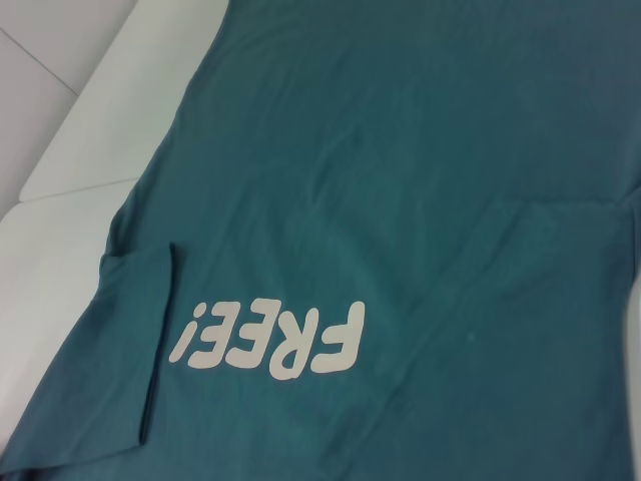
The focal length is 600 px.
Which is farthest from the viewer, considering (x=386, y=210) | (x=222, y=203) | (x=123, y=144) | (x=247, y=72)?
(x=123, y=144)

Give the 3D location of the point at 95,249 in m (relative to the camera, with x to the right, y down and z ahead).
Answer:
(-0.248, 0.007, 0.656)

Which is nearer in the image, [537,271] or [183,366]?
[537,271]

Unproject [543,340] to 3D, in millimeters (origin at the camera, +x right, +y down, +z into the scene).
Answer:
(108, 49, 304)

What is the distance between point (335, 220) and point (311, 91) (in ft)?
0.572

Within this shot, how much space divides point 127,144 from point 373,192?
17.04 inches

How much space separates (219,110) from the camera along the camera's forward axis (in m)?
0.654

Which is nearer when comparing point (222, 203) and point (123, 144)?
point (222, 203)

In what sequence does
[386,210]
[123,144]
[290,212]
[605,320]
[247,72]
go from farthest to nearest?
[123,144] → [247,72] → [290,212] → [386,210] → [605,320]

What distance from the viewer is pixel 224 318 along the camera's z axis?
46.0 centimetres

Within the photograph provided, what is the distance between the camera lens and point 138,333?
1.677 feet

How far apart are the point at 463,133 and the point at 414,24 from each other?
159mm

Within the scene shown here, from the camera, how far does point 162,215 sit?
60.1 cm

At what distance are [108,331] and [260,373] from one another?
0.199 metres

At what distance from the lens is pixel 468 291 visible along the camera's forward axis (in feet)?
1.132

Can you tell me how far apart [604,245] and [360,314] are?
146 millimetres

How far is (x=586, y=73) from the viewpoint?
15.15 inches

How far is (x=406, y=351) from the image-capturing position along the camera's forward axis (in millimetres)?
347

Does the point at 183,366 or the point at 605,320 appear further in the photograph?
the point at 183,366

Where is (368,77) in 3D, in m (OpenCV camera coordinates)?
(0.036, -0.142, 0.525)

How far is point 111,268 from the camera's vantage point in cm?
59.0

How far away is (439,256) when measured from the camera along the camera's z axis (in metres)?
0.372

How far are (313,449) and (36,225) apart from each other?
1.919 feet
